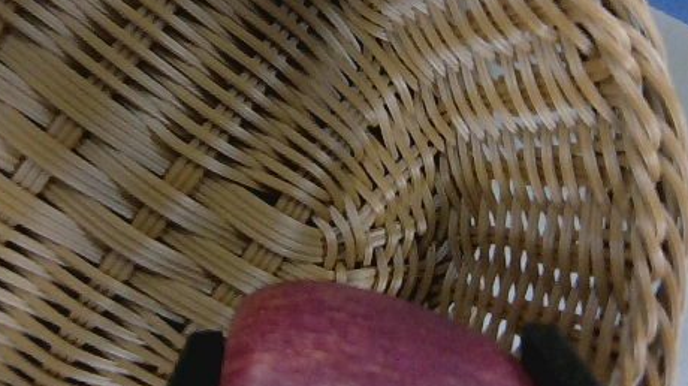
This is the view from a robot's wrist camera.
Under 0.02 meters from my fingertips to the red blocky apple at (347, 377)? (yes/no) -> No
